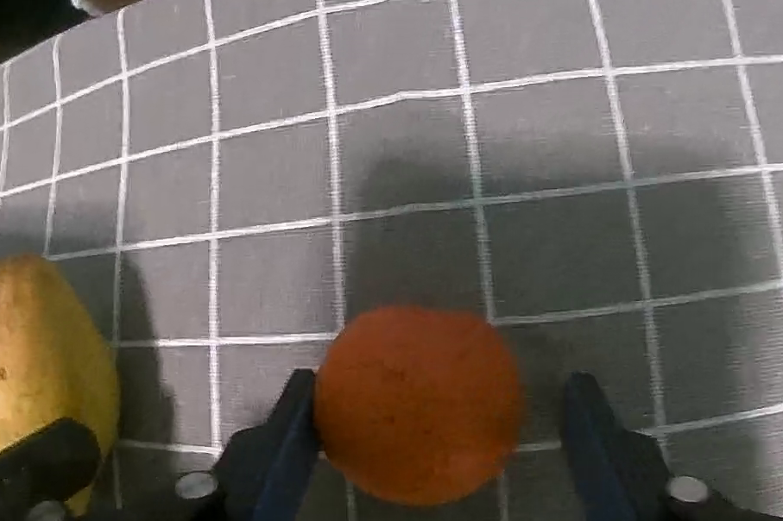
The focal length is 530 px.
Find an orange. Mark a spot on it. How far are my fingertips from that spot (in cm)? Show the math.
Where the fingertips would meet: pixel (445, 399), depth: about 12.9 cm
Orange: pixel (418, 393), depth: about 9.5 cm
Forward = object depth - fingertip depth = 9.5 - 12.9 = -3.4 cm
Right of the fingertips: about -0.5 cm
Down from the fingertips: about -1.1 cm
Total distance = sqrt(forward^2 + right^2 + down^2) = sqrt((-3.4)^2 + (-0.5)^2 + (-1.1)^2) = 3.6 cm
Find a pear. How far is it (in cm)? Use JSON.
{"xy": [20, 358], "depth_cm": 9.9}
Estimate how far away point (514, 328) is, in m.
0.132
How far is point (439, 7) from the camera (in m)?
0.143
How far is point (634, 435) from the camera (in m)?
0.092
